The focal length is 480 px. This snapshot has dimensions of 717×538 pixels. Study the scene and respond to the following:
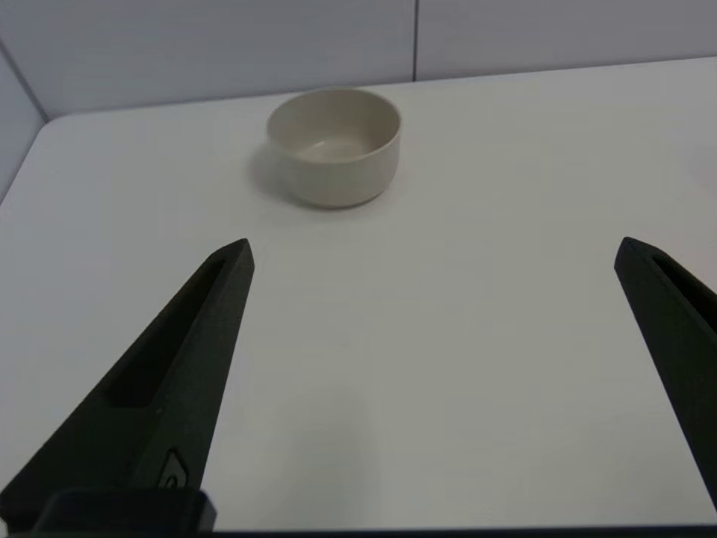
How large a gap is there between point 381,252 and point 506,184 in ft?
0.46

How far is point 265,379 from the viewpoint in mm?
311

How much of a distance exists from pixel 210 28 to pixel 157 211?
0.21 m

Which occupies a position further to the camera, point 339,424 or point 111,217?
point 111,217

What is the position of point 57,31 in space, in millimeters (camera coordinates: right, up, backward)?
(-282, 224, -483)

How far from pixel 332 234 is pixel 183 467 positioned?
1.048 ft

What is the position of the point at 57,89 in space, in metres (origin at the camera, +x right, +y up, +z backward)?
(-0.305, 0.183, -0.522)

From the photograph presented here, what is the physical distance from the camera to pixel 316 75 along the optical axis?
0.55 metres

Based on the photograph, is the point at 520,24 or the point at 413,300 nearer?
the point at 413,300

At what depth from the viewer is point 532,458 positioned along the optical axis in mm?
264

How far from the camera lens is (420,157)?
455 millimetres

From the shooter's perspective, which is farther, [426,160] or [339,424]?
[426,160]

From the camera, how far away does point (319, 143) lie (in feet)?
1.51

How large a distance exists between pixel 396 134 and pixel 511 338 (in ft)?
0.60

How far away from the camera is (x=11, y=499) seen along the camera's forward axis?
0.212ft

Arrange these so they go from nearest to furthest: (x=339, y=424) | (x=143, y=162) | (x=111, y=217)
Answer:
(x=339, y=424) → (x=111, y=217) → (x=143, y=162)

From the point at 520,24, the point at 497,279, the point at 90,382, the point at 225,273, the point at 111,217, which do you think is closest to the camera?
the point at 225,273

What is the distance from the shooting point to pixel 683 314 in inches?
3.46

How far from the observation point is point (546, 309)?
330mm

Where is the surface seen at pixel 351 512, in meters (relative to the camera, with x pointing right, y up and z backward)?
(-0.003, -0.129, -0.254)

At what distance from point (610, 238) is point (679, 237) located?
0.06 metres

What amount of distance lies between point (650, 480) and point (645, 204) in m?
0.24

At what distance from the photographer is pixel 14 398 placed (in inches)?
12.41
